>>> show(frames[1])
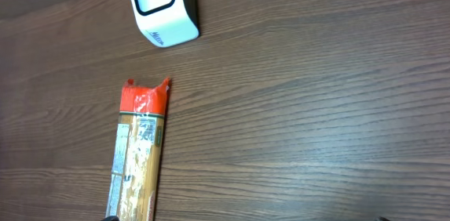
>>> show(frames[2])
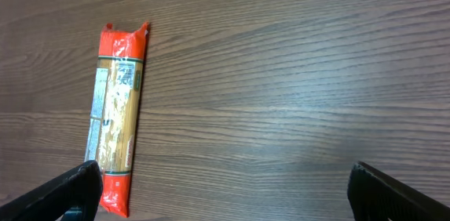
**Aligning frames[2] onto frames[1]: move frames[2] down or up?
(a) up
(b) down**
(b)

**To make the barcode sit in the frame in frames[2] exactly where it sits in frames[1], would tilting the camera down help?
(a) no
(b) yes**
(a)

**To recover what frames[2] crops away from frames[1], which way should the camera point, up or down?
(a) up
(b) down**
(a)

